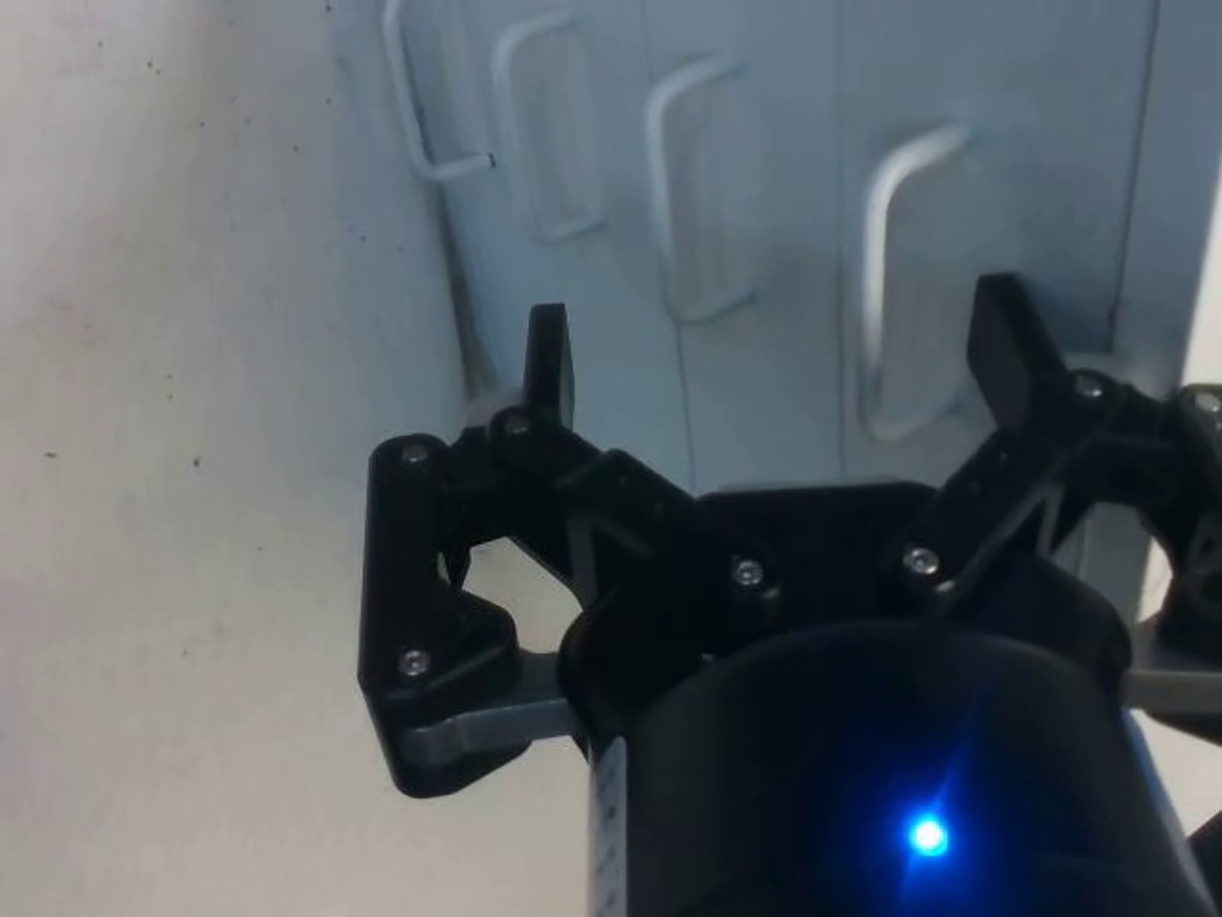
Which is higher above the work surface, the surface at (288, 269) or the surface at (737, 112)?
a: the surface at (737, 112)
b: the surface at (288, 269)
a
